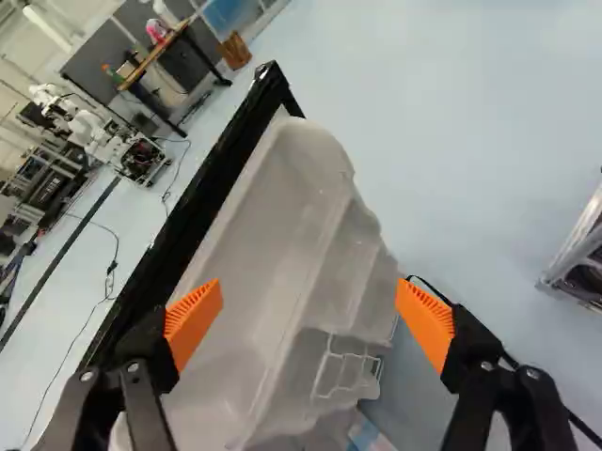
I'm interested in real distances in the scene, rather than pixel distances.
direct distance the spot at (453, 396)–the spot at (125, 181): 4.106 m
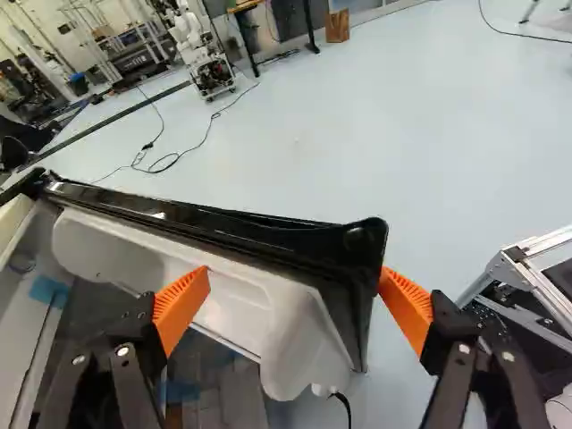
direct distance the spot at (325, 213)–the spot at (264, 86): 2.218 m
